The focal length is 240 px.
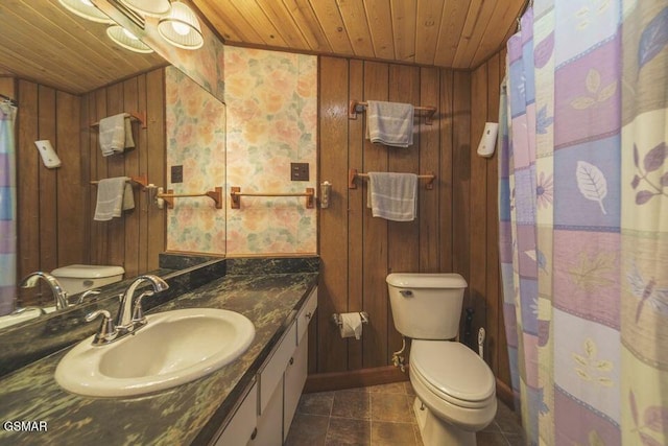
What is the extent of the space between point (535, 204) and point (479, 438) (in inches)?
51.0

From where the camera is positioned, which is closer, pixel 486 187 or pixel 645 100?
pixel 645 100

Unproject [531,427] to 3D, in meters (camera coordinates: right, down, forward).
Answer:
(0.70, 0.72, 0.84)

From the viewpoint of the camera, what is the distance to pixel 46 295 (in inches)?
25.3

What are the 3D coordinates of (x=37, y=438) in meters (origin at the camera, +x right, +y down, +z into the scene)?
(-0.48, 0.35, 0.39)

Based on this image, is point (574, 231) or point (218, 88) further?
point (218, 88)

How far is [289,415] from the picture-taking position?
3.64 feet

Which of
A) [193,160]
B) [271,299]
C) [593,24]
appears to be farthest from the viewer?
[193,160]

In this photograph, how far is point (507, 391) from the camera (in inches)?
57.0

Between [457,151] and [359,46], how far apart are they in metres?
0.94

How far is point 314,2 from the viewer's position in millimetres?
1141

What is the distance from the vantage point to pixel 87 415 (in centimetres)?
43

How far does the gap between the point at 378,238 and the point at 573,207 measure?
106cm

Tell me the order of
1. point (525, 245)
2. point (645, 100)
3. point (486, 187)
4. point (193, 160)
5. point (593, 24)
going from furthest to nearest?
point (486, 187) > point (193, 160) > point (525, 245) > point (593, 24) > point (645, 100)

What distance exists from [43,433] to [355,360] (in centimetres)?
147

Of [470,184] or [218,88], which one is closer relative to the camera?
[218,88]

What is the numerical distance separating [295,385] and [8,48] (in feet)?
4.99

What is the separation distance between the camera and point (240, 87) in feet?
4.79

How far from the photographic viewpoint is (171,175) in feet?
3.66

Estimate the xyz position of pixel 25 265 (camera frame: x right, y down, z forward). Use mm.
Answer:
(-799, 111, 615)

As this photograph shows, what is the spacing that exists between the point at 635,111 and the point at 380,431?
160 cm

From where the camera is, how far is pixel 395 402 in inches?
57.7

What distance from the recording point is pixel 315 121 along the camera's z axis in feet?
5.03
